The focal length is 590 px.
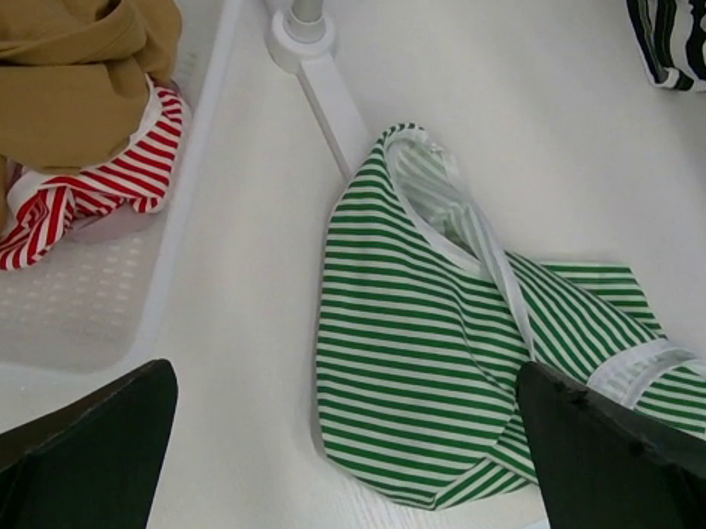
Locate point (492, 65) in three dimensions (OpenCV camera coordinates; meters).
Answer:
(0.131, -0.186, 0.557)

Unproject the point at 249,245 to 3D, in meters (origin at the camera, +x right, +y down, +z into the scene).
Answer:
(-0.083, -0.015, 0.470)

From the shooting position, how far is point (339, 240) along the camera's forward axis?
1.507ft

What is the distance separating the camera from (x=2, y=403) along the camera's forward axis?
16.09 inches

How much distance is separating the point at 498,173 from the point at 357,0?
0.210 meters

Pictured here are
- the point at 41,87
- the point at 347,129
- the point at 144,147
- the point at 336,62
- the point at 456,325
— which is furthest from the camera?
the point at 336,62

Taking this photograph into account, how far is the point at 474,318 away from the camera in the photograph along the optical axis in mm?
442

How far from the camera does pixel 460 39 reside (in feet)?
1.839

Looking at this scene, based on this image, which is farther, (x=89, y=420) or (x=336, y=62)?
(x=336, y=62)

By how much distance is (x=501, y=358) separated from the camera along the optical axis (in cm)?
43.0

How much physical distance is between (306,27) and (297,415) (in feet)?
1.038

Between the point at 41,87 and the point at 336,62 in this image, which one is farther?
the point at 336,62

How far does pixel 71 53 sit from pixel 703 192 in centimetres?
53.8

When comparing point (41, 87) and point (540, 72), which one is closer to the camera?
point (41, 87)

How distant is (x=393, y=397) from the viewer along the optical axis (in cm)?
41.4

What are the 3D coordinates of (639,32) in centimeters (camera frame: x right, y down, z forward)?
(28.8, -23.3, 59.5)

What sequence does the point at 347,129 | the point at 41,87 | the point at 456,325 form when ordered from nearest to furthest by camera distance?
the point at 41,87, the point at 456,325, the point at 347,129

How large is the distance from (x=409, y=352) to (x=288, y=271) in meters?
0.119

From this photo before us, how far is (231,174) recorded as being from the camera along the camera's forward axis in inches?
19.15

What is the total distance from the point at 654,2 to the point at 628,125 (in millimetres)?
149

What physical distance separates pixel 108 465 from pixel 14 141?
300mm

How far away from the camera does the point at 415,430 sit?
405 mm

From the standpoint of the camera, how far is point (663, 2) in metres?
0.604
